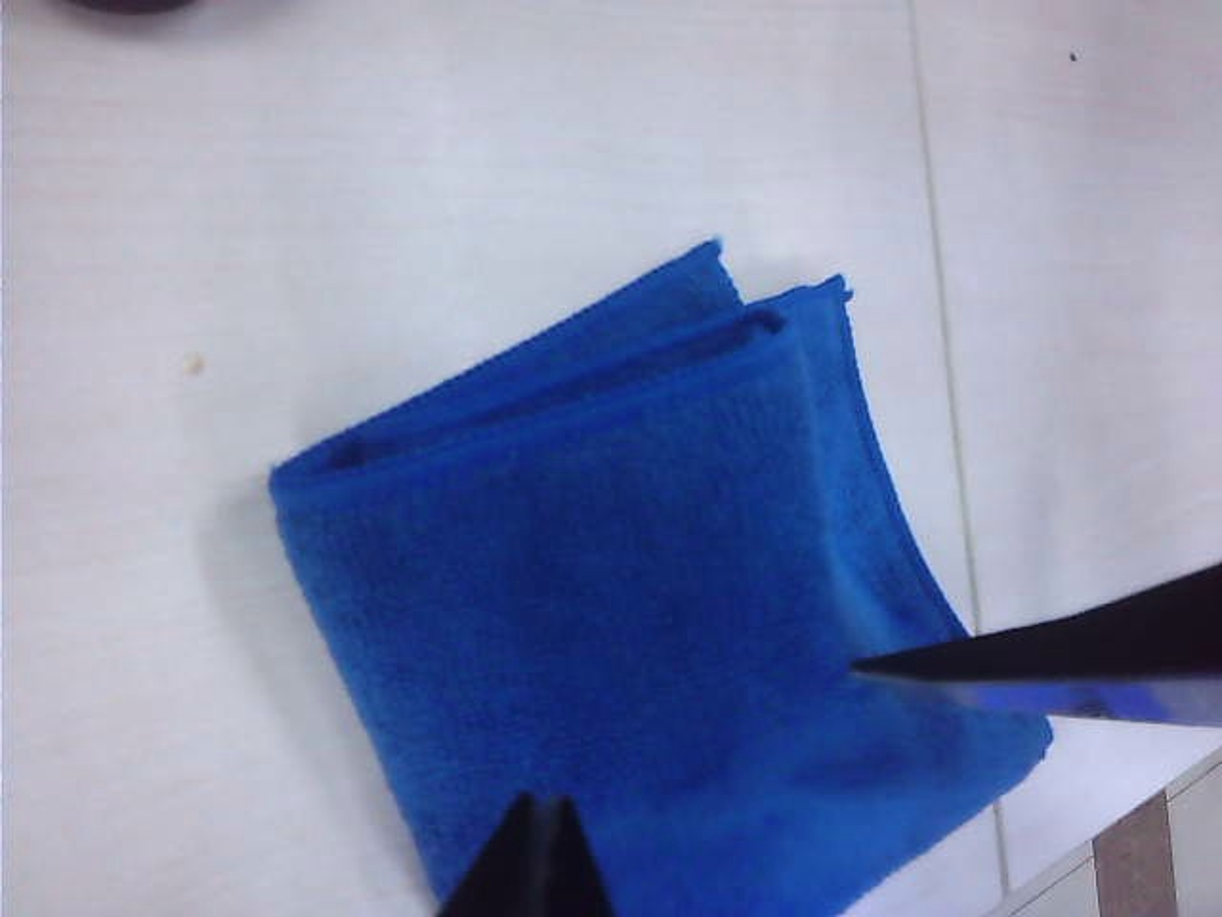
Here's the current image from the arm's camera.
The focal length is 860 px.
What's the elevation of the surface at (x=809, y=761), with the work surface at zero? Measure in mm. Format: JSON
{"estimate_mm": 19}

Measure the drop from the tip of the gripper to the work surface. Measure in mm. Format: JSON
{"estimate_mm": 92}

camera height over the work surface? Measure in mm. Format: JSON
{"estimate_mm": 177}

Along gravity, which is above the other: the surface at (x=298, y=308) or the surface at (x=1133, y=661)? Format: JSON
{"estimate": "surface at (x=1133, y=661)"}

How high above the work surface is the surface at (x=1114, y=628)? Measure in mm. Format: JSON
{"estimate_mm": 107}

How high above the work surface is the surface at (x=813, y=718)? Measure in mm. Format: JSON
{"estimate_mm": 20}

